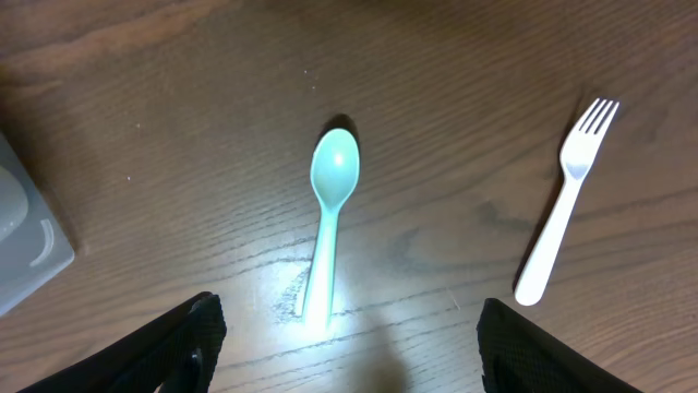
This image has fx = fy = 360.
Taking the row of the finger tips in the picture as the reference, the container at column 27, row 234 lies above it.
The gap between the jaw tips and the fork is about 8.9 in.
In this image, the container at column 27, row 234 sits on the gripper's left.
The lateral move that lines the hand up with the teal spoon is 0.5 in to the left.
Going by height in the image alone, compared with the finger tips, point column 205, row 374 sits lower.
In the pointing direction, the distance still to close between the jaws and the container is 5.6 in.
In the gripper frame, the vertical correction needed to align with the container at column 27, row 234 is 2.3 in down.
